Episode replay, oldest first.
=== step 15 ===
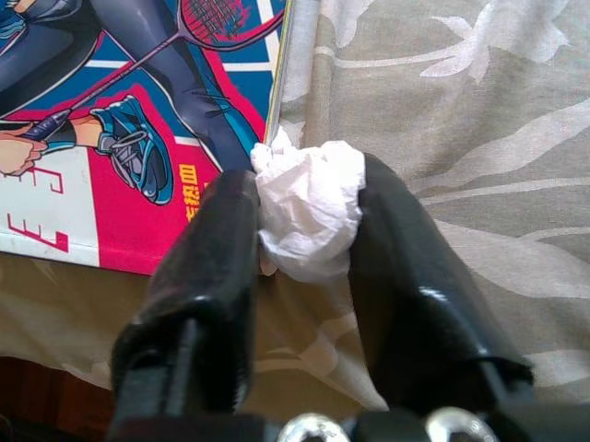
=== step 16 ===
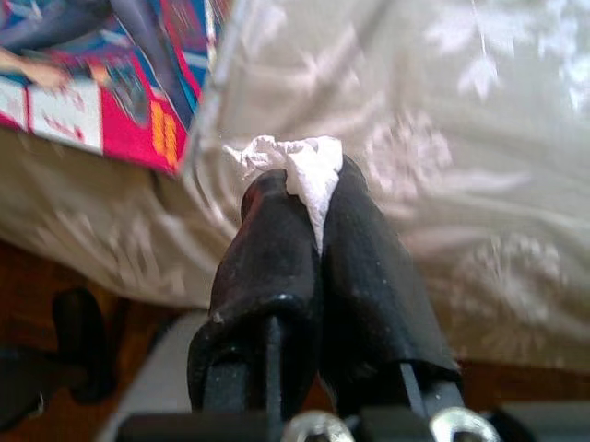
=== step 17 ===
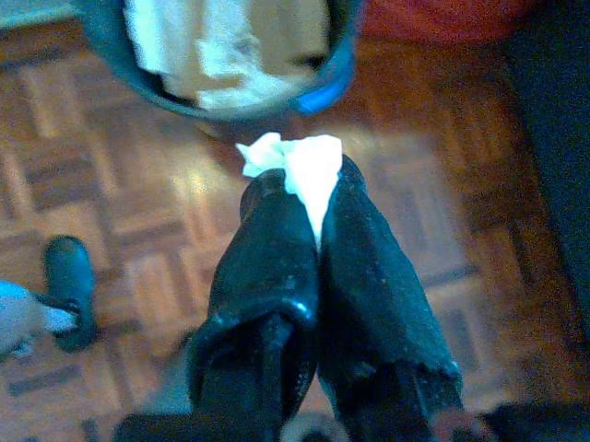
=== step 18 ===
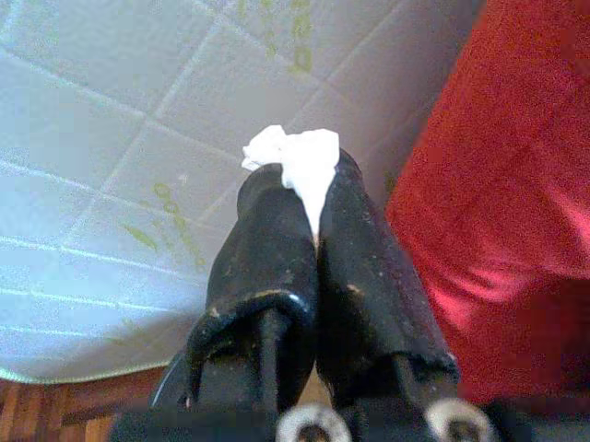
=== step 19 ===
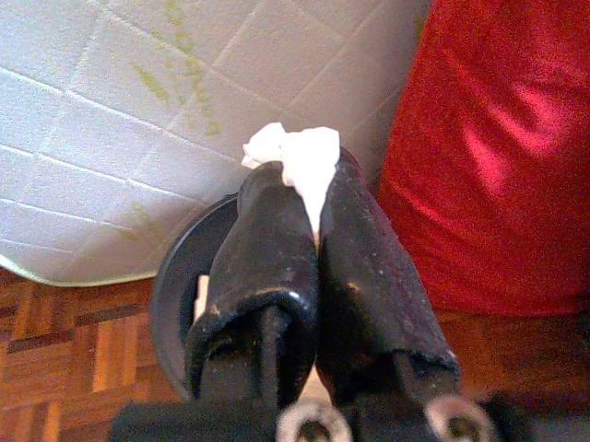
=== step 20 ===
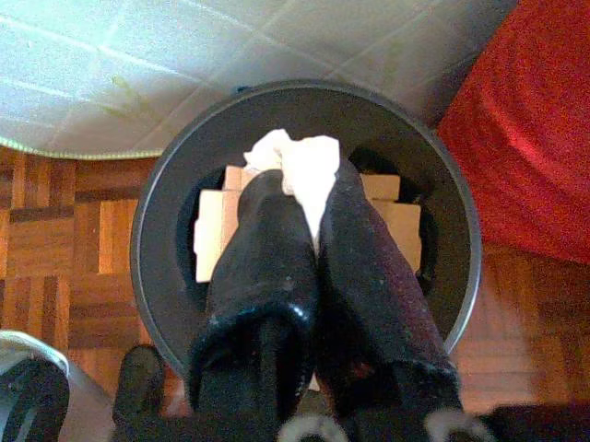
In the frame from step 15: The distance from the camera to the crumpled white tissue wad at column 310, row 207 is 90 mm.
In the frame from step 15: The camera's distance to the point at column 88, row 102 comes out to 126 mm.
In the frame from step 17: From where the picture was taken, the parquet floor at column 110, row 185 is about 647 mm away.
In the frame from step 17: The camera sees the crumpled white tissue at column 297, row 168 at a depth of 70 mm.
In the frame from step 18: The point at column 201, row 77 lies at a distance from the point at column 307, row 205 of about 236 mm.
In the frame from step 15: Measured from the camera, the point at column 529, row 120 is 114 mm away.
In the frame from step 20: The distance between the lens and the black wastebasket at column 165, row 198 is 336 mm.
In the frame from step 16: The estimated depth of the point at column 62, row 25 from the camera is 220 mm.
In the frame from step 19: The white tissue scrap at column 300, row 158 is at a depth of 73 mm.
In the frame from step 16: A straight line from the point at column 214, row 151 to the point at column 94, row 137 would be 72 mm long.
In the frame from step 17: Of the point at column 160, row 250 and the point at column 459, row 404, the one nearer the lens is the point at column 459, row 404.
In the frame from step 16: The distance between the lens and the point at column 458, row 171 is 248 mm.
